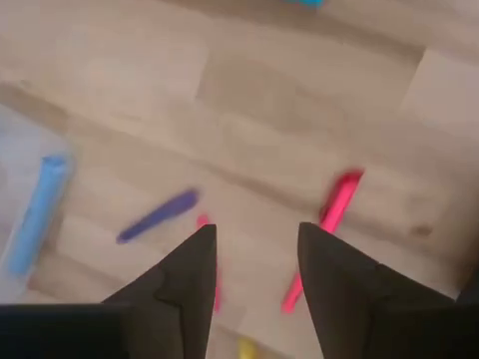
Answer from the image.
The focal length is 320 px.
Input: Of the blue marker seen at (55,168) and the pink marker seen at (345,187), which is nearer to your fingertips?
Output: The pink marker
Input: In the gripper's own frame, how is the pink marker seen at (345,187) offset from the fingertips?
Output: 7.9 cm to the right, 3.5 cm down, 13.3 cm forward
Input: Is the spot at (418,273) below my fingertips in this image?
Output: Yes
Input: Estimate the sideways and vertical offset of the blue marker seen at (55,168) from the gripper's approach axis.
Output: 16.2 cm to the left, 3.2 cm down
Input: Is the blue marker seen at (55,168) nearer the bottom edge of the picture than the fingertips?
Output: No
